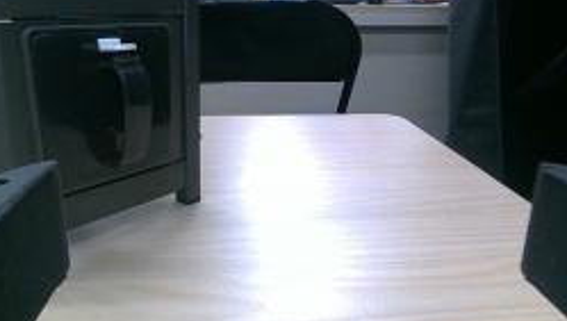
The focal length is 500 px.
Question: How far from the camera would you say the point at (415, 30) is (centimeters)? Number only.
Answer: 167.9

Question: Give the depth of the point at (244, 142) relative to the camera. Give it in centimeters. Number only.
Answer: 27.2

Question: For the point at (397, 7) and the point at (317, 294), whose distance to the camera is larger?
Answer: point at (397, 7)

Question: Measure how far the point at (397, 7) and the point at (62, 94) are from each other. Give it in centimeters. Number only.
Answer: 166.2

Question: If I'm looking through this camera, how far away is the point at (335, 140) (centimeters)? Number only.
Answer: 27.9

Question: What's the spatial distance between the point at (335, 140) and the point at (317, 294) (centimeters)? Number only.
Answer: 15.6

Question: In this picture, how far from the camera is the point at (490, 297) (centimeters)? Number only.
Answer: 13.4

